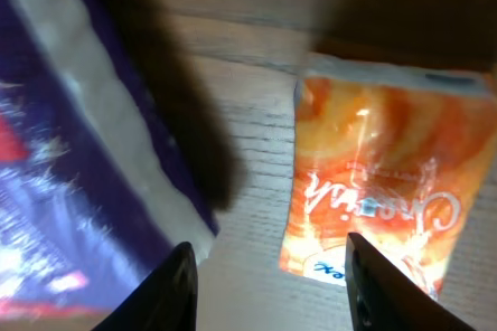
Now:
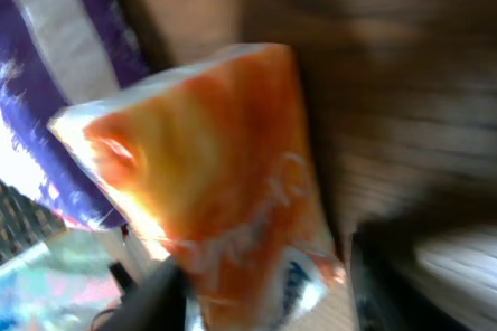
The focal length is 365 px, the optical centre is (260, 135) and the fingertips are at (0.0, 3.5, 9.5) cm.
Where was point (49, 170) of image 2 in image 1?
[90, 257]
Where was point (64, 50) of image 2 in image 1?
[110, 119]
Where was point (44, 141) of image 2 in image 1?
[106, 230]
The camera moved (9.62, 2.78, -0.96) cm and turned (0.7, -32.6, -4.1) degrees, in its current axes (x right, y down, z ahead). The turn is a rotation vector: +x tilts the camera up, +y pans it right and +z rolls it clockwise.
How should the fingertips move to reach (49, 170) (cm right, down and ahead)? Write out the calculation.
Same point in image 1: (90, 257)
Lens distortion: small
Corrected for the turn = (90, 257) rotated by (-0.7, 32.6, 4.1) degrees = (301, 246)
Shift in x = 301 − 49 = 252 px
Pixels from centre = 301 − 260 = 41 px
Depth = (focal length × move right − pixels from centre × move ahead) ÷ shift = (365 × 9.62 − 41 × (-0.96)) ÷ 252 = (3511.3 − (-39.36)) ÷ 252 = 3550.66 ÷ 252 = 14.1 cm
Right of the camera = (x − centre x) × depth ÷ focal length = (49 − 260) × 14.1 ÷ 365 = -8.2 cm
Down from the camera = (y − centre y) × depth ÷ focal length = (170 − 135) × 14.1 ÷ 365 = 1.4 cm
Offset = (right, down, depth) − fingertips = (-8.2, 1.4, 14.1) − (0.0, 3.5, 9.5) = (-8.2, -2.1, 4.6) cm
Between the fingers? no
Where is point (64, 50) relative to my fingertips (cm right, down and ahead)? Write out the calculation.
Same point in image 1: (110, 119)
Lens distortion: small
Corrected for the turn = (110, 119) rotated by (-0.7, 32.6, 4.1) degrees = (327, 122)
Shift in x = 327 − 64 = 263 px
Pixels from centre = 327 − 260 = 67 px
Depth = (focal length × move right − pixels from centre × move ahead) ÷ shift = (365 × 9.62 − 67 × (-0.96)) ÷ 263 = (3511.3 − (-64.32)) ÷ 263 = 3575.62 ÷ 263 = 13.6 cm
Right of the camera = (x − centre x) × depth ÷ focal length = (64 − 260) × 13.6 ÷ 365 = -7.3 cm
Down from the camera = (y − centre y) × depth ÷ focal length = (50 − 135) × 13.6 ÷ 365 = -3.2 cm
Offset = (right, down, depth) − fingertips = (-7.3, -3.2, 13.6) − (0.0, 3.5, 9.5) = (-7.3, -6.7, 4.1) cm
Between the fingers? no
